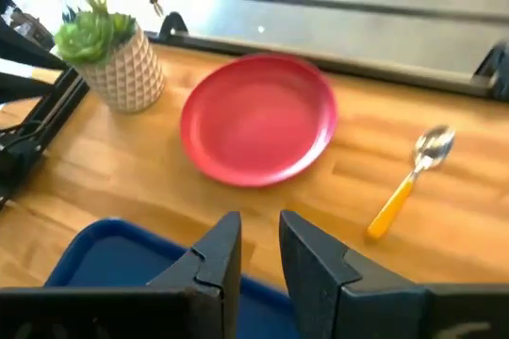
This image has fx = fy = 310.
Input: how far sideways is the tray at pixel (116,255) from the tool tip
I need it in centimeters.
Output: 18.8 centimeters to the left
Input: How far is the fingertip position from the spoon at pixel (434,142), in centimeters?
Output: 41.9 centimeters
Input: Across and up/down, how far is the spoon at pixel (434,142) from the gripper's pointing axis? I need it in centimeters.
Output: 26.9 centimeters to the right, 5.7 centimeters down
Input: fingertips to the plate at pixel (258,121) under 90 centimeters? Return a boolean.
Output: true
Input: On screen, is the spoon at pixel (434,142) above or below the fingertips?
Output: above
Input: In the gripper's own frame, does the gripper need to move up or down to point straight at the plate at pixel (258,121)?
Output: down
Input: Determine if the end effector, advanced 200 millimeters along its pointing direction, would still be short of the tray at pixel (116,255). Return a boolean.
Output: true
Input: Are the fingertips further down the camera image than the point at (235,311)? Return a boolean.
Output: false
